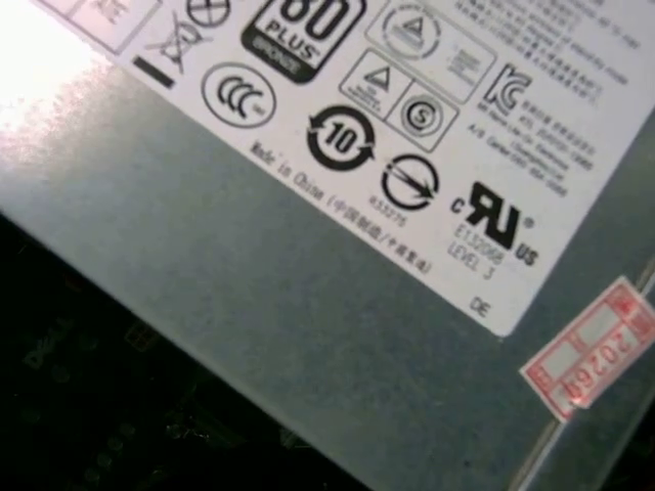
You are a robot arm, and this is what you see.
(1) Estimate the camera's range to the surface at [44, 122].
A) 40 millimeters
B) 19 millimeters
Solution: A) 40 millimeters
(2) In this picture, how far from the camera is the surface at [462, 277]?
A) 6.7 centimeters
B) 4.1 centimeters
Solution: B) 4.1 centimeters
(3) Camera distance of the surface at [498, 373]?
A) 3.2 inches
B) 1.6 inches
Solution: B) 1.6 inches
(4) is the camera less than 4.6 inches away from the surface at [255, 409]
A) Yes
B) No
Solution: B) No
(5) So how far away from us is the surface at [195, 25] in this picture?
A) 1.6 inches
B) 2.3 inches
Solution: A) 1.6 inches
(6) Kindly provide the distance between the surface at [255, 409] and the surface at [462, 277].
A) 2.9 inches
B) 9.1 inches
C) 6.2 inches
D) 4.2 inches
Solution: C) 6.2 inches
